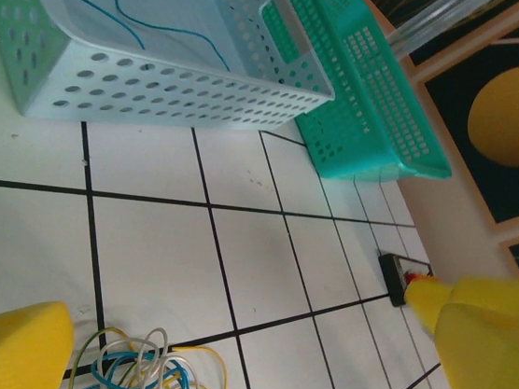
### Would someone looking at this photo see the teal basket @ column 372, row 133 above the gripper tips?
Yes.

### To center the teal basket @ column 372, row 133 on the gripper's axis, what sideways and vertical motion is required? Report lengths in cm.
In the gripper frame, pointing the fingers straight at the teal basket @ column 372, row 133 calls for a shift of 13.0cm to the right and 5.1cm down.

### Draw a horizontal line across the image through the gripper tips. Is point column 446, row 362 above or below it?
In the image, point column 446, row 362 is below the gripper tips.

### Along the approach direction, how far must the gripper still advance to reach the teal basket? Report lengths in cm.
Projected onto the approach axis, the distance from the fingertips to the teal basket comes to 30.7cm.

